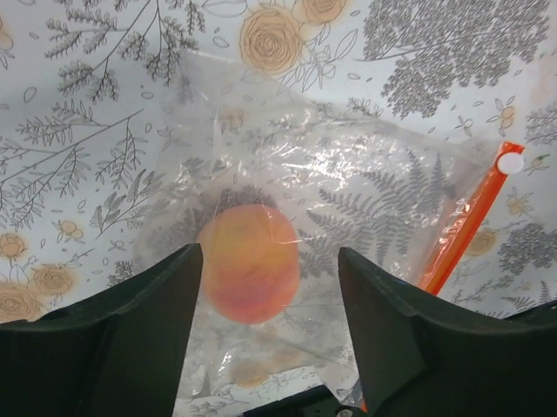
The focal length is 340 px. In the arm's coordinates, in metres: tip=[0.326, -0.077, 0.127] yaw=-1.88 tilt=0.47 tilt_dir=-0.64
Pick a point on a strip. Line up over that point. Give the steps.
Strip: at (466, 228)
Spot straight below the gripper: (245, 173)
Gap right in the image ≈ 0.180 m
Gap up in the image ≈ -0.052 m
Image right, in the arm's axes = (cos(yaw), sin(yaw)) = (cos(-1.88), sin(-1.88)) = (-0.304, -0.953)
Image up, in the arm's axes = (-sin(yaw), cos(yaw)) = (0.953, -0.304)
Move = gap right × image right + gap up × image up = 0.180 × (-0.304, -0.953) + (-0.052) × (0.953, -0.304) = (-0.104, -0.156) m
Target = tip + move = (0.326, -0.077) + (-0.104, -0.156) = (0.222, -0.233) m
Length of the move = √((-0.104)² + (-0.156)²) = 0.187 m
Lined up already (within 0.02 m)? 0.187 ≥ 0.02, so no
